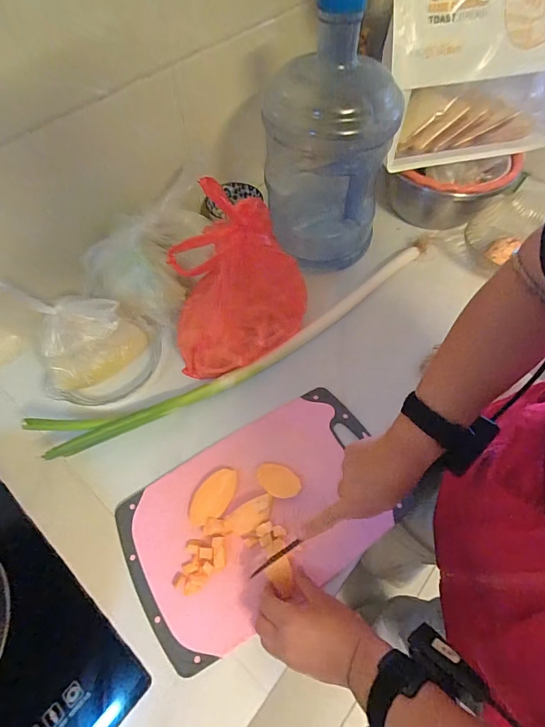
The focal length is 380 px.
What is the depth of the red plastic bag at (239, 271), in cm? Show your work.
Edge pixels: (208, 176), (208, 379)
True size ≈ 28.0 cm
Size in pixels = 379 - 176 = 203 px
Distance from the camera = focal length · true size / size in pixels = 380 · 28.0 / 203 = 52.4 cm
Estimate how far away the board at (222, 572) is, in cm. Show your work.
Edge pixels: (133, 587), (366, 433)
True size ≈ 36.1 cm
Size in pixels = √((366 - 133)² + (587 - 433)²) = 279 px
Distance from the camera = focal length · true size / size in pixels = 380 · 36.1 / 279 = 49.2 cm
